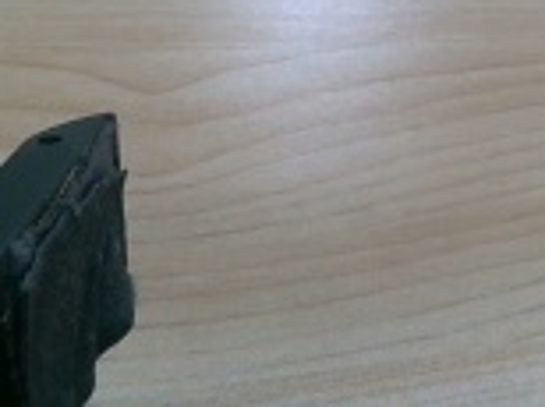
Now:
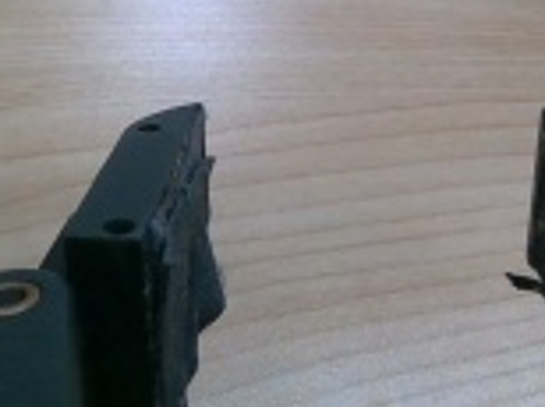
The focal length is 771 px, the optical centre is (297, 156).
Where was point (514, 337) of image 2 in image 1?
out of view
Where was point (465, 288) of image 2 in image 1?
out of view
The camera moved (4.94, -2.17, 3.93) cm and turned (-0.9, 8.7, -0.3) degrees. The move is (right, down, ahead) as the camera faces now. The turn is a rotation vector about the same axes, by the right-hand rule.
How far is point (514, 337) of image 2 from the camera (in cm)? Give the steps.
Match in image 1: out of view, so can't triangulate
Estimated depth ≈ 14.6 cm
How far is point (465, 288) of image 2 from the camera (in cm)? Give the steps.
Match in image 1: out of view, so can't triangulate
Estimated depth ≈ 15.1 cm
